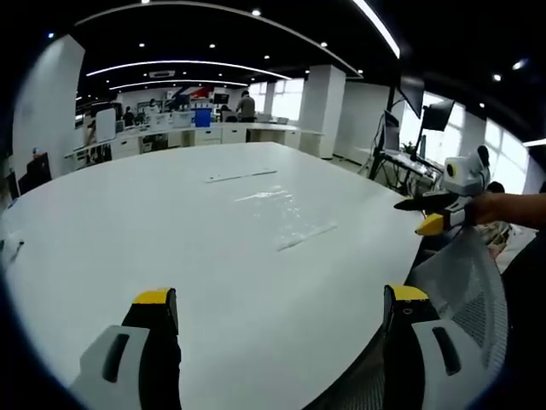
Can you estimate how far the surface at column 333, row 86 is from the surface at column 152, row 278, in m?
4.69 m.
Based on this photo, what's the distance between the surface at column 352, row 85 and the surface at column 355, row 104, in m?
0.61 m.
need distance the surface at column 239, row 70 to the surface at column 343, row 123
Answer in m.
4.08 m.
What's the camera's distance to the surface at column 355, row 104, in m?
4.12 m.
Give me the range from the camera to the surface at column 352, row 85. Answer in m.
3.98 m.
